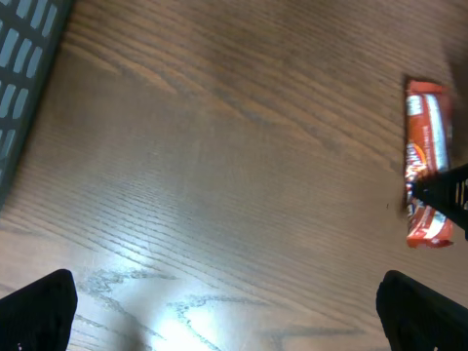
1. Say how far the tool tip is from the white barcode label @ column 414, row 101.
0.330 metres
